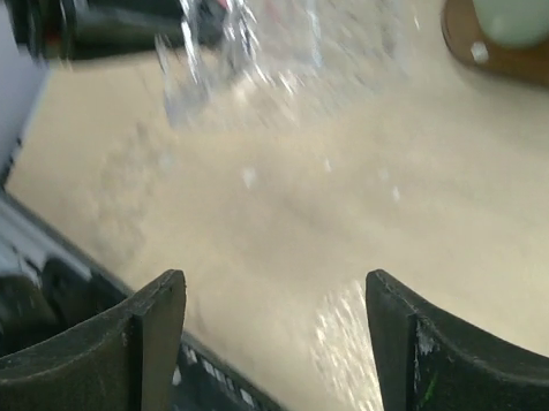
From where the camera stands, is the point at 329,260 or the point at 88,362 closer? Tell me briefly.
The point at 88,362.
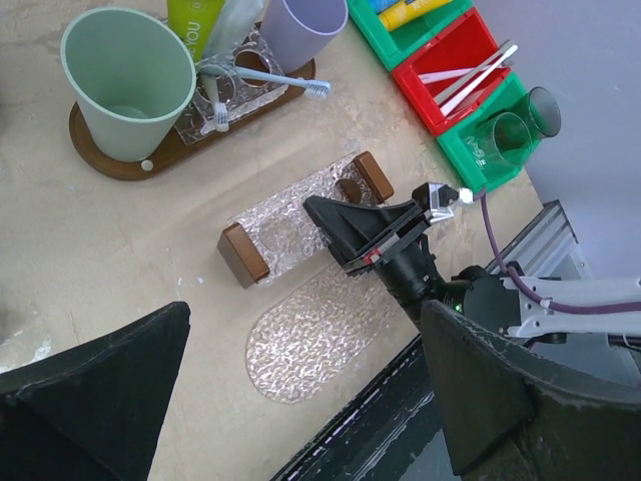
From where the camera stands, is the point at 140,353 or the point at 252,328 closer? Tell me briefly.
The point at 140,353.
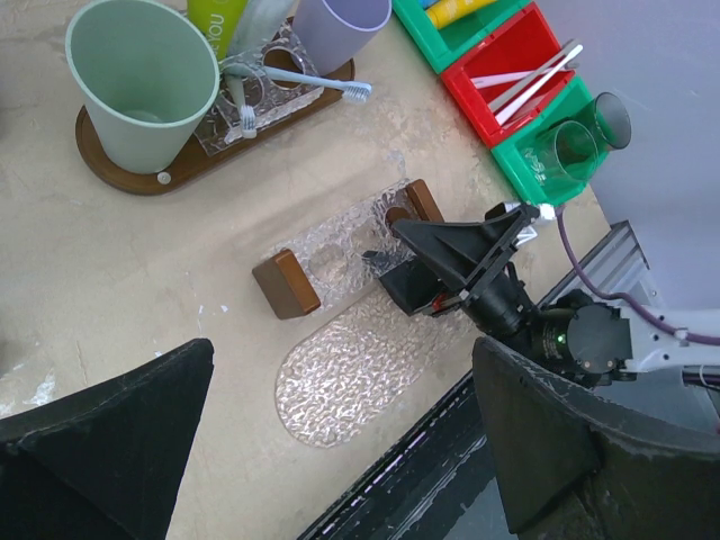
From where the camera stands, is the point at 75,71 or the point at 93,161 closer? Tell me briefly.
The point at 75,71.
